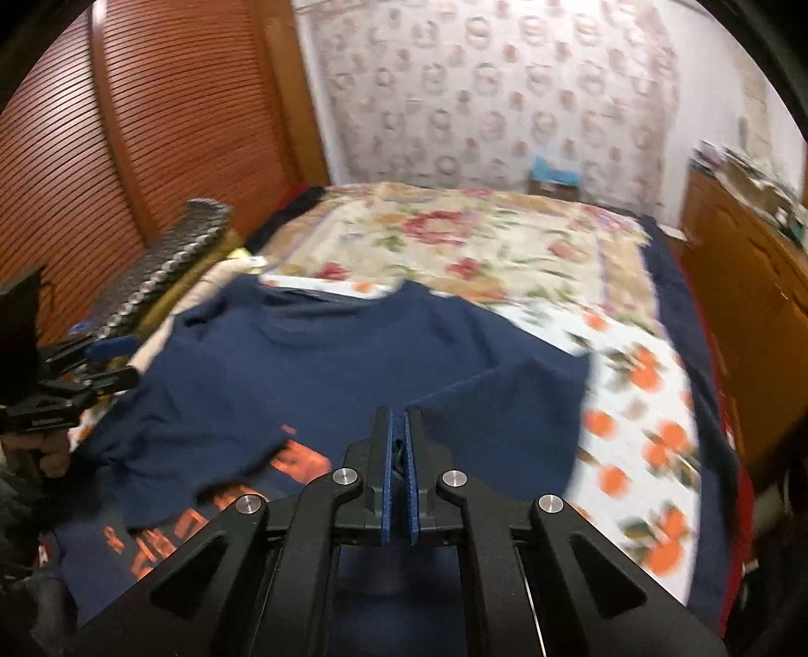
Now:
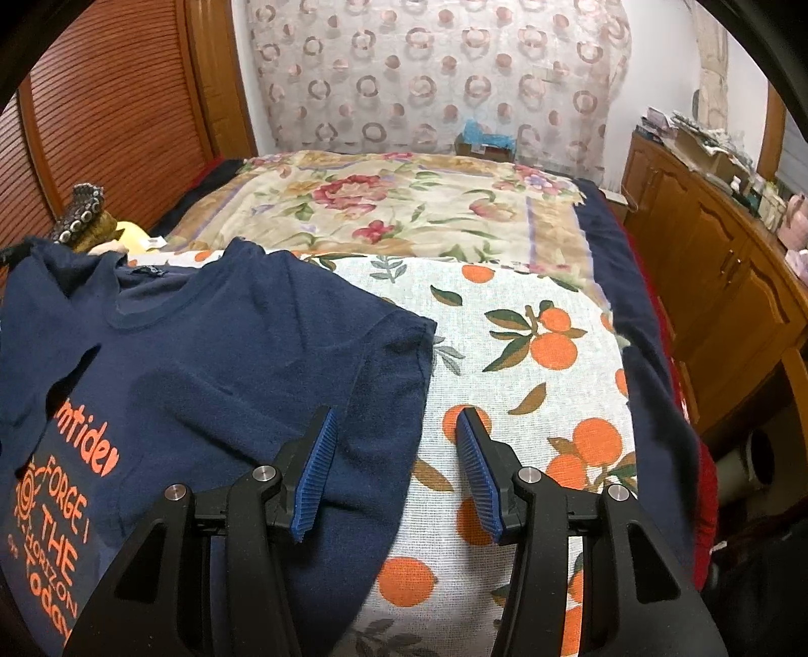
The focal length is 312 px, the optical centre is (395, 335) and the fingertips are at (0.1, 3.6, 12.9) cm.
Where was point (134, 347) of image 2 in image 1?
[311, 363]
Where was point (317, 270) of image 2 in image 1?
[491, 316]
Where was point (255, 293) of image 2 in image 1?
[440, 328]
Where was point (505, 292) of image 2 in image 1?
[615, 337]
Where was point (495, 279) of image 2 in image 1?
[607, 328]
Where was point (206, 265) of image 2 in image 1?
[382, 298]
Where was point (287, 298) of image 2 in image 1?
[472, 335]
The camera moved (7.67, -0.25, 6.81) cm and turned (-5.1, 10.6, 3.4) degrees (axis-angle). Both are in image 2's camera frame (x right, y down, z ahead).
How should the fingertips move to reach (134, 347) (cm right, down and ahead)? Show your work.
Match in image 1: (311, 363)
Lens distortion: too large to triangulate
Estimated depth ≈ 16.8 cm
Right of the camera ≈ -19.1 cm
Down from the camera ≈ 0.9 cm
From the fingertips = (right, down, depth) − fingertips = (-19.1, 0.9, 16.8) − (0.1, 3.6, 12.9) = (-19.2, -2.7, 3.9) cm
Between the fingers? no
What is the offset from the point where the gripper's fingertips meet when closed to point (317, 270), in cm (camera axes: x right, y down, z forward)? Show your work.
Match in image 1: (491, 316)
Lens distortion: small
Corrected for the turn = (491, 316) rotated by (5.1, -10.6, -3.4) degrees = (429, 285)
Shift in x = 429 − 317 = 112 px
Pixels from centre = 429 − 395 = 34 px
Depth = (focal length × move right − pixels from centre × move ahead) ÷ shift = (312 × 7.67 − 34 × 6.81) ÷ 112 = (2393.04 − 231.54) ÷ 112 = 2161.5 ÷ 112 = 19.3 cm
Right of the camera ≈ -5.0 cm
Down from the camera ≈ -4.2 cm
From the fingertips = (right, down, depth) − fingertips = (-5.0, -4.2, 19.3) − (0.1, 3.6, 12.9) = (-5.1, -7.8, 6.4) cm
Between the fingers? no
